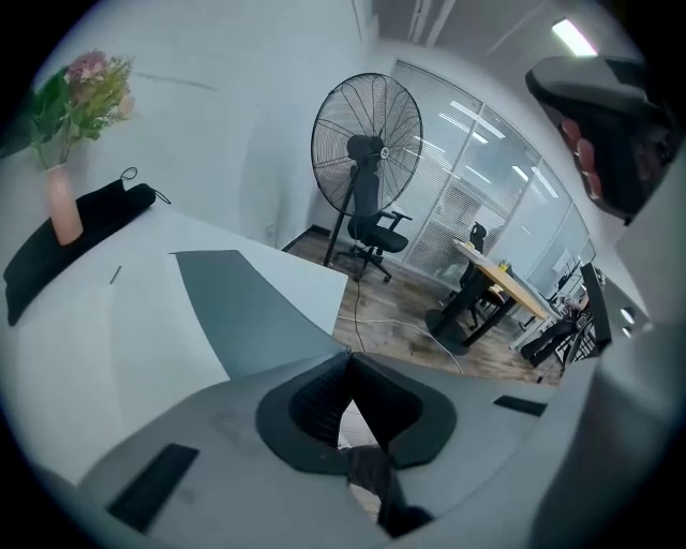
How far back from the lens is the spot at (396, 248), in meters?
The camera is 1.412 meters from the spot at (396, 248).

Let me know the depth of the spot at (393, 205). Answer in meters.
About 1.859 meters.

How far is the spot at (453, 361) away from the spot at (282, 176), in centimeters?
Around 191.5 centimeters.

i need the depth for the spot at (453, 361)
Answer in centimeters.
Somewhere near 111.3 centimeters.

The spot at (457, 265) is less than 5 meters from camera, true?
Yes

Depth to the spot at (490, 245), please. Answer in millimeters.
Close to 1855 millimeters.

